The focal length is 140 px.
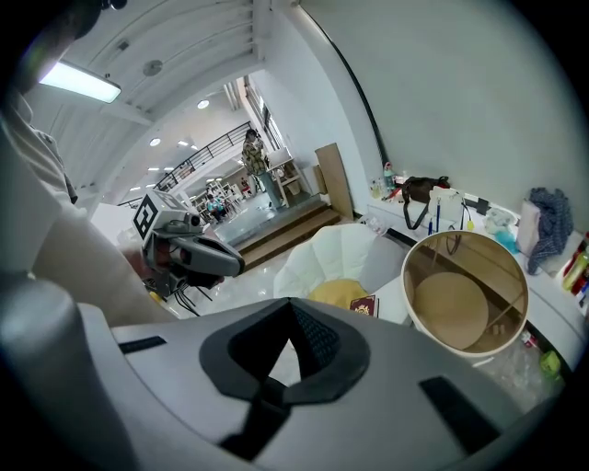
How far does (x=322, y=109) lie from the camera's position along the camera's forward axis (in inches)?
46.65

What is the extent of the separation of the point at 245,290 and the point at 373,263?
1.45m

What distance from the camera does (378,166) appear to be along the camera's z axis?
1149mm

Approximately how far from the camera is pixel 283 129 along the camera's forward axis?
2.47m

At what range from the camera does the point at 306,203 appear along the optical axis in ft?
7.71

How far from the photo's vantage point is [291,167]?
2.37 m

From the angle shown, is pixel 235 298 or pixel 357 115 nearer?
pixel 357 115

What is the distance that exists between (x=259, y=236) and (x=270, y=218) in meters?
0.48

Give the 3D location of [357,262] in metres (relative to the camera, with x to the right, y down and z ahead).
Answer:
(0.454, 0.189, 0.844)

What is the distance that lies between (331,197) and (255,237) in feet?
4.36

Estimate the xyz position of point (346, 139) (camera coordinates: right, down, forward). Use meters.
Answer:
(0.571, -0.920, 1.151)

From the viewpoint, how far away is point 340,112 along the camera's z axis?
39.58 inches

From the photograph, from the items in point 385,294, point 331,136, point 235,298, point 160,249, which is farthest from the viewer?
point 235,298

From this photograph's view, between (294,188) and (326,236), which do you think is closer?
(326,236)

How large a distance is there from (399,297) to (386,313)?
0.311 ft

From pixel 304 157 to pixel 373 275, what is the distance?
2.33 metres

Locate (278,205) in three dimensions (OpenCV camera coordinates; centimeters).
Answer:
(-18.5, -54.8, 268.4)

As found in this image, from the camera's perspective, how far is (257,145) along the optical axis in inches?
85.55

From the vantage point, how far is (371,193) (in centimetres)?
121.8

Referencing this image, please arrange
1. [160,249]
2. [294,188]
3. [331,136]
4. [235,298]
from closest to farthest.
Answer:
[160,249], [331,136], [235,298], [294,188]

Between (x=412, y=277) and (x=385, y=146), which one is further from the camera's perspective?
(x=385, y=146)

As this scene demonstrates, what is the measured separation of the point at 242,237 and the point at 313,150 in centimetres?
180.1

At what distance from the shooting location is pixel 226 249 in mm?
187
